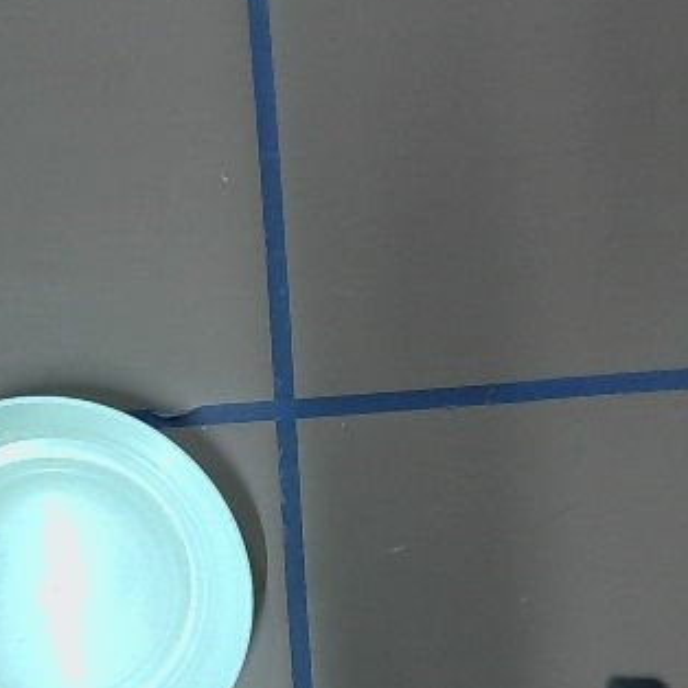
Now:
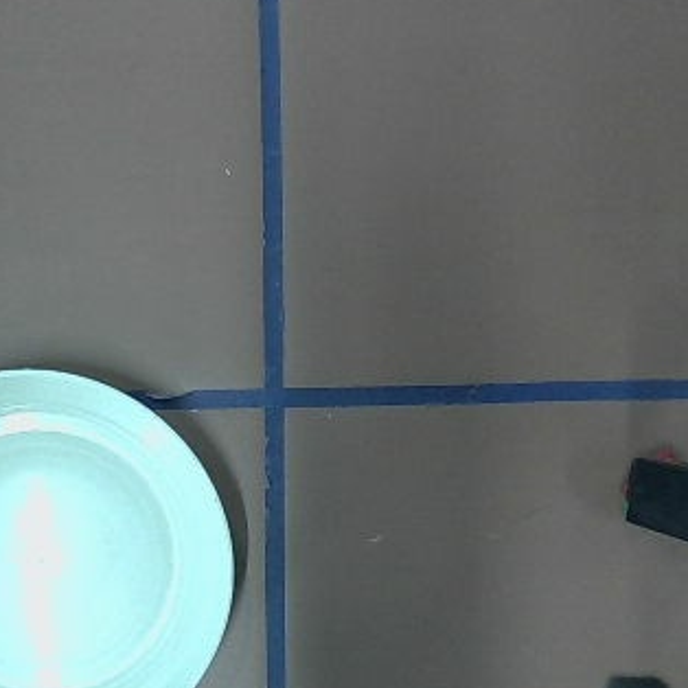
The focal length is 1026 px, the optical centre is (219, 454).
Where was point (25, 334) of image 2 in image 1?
[26, 358]
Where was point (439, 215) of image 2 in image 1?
[447, 211]
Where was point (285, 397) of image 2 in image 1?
[297, 408]
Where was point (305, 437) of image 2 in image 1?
[320, 448]
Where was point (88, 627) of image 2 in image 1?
[108, 654]
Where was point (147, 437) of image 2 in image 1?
[156, 457]
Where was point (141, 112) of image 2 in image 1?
[131, 123]
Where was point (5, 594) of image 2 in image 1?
[22, 625]
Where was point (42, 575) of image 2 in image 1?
[58, 603]
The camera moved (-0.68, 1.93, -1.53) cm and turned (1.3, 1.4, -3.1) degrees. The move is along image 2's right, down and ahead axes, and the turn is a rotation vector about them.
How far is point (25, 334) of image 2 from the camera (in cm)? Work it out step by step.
Match in image 1: (26, 358)
Lens distortion: small
Corrected for the turn = (26, 358) rotated by (-1.3, -1.4, 3.1) degrees = (5, 370)
Parallax in y = 370 - 334 = 36 px
Pixels from centre = 370 - 454 = -84 px
Depth = (focal length × move down - pixels from centre × move ahead) / parallax = (1026 × 1.93 - (-84) × (-1.53)) / 36 = (1980.18 - 128.52) / 36 = 1851.66 / 36 = 51.4 cm
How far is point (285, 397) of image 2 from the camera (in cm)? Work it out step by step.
Match in image 1: (297, 408)
Lens distortion: small
Corrected for the turn = (297, 408) rotated by (-1.3, -1.4, 3.1) degrees = (274, 435)
Parallax in y = 435 - 397 = 38 px
Pixels from centre = 435 - 454 = -19 px
Depth = (focal length × move down - pixels from centre × move ahead) / parallax = (1026 × 1.93 - (-19) × (-1.53)) / 38 = (1980.18 - 29.07) / 38 = 1951.11 / 38 = 51.3 cm
